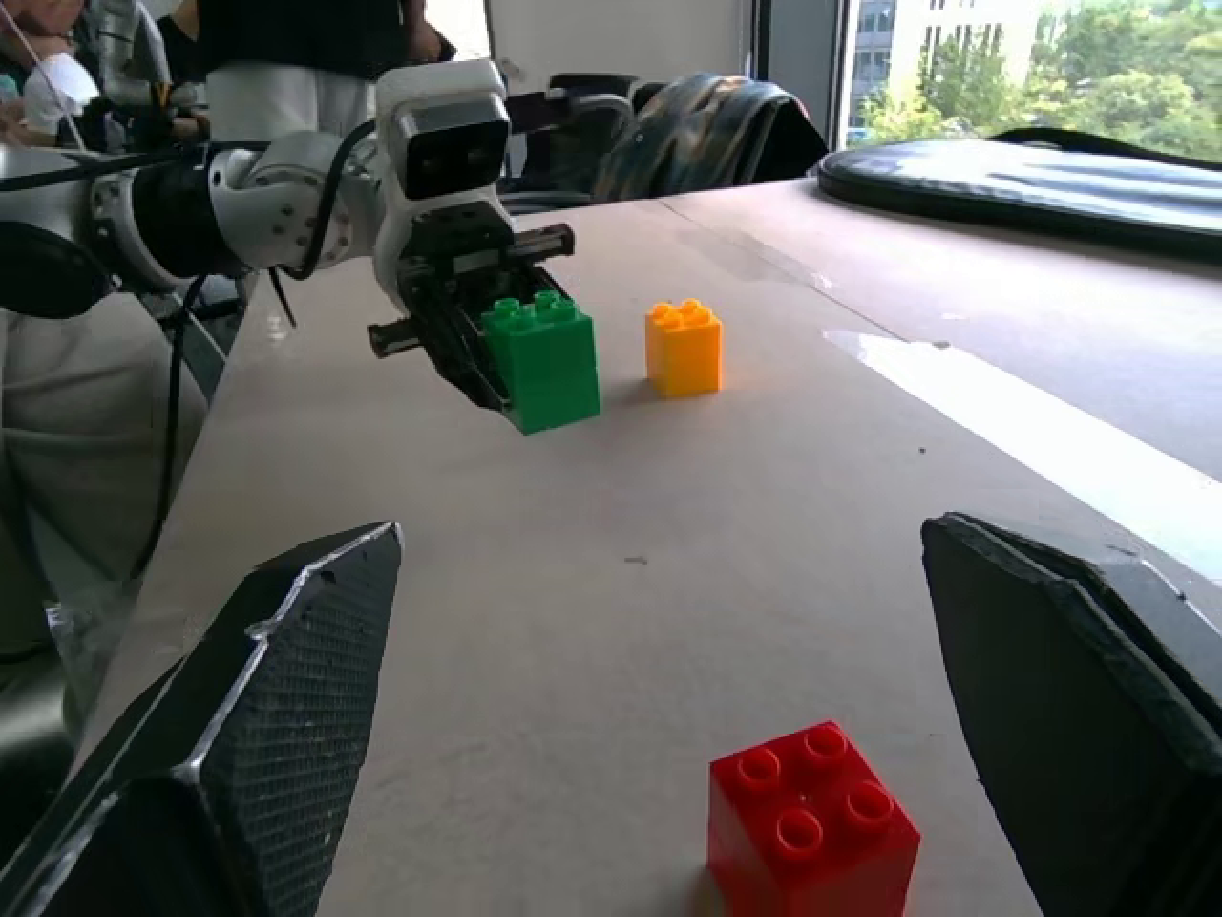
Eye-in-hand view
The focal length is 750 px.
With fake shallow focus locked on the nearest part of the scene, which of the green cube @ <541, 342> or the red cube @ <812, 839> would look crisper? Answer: the red cube
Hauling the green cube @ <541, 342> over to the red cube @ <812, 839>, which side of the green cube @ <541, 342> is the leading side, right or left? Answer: right
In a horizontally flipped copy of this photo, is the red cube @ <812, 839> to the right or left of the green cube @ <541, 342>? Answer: left
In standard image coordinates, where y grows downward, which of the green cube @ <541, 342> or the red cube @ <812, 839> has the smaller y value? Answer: the green cube
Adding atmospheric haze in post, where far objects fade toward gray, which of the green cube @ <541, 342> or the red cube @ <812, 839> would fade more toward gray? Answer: the green cube
